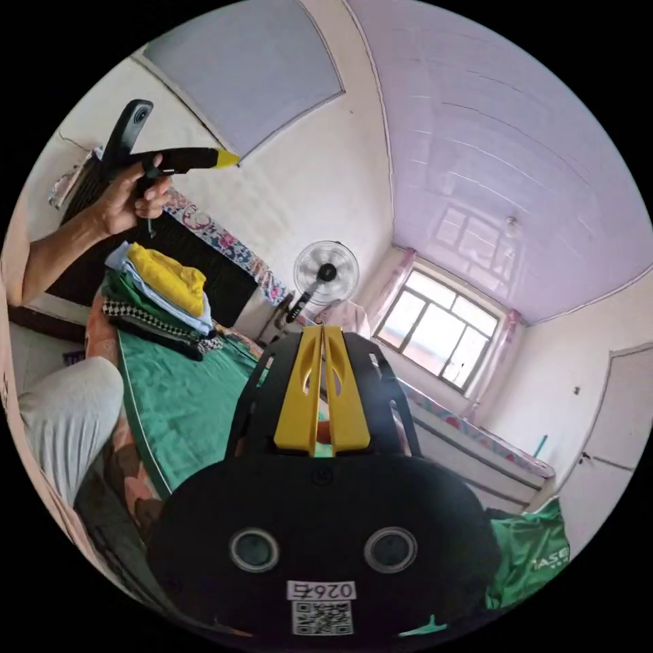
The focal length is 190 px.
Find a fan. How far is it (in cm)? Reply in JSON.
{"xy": [325, 273], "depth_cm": 177.6}
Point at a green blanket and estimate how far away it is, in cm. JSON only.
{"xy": [180, 409], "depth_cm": 51.4}
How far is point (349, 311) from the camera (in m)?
3.750
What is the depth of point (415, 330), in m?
4.755
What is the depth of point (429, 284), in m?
4.788
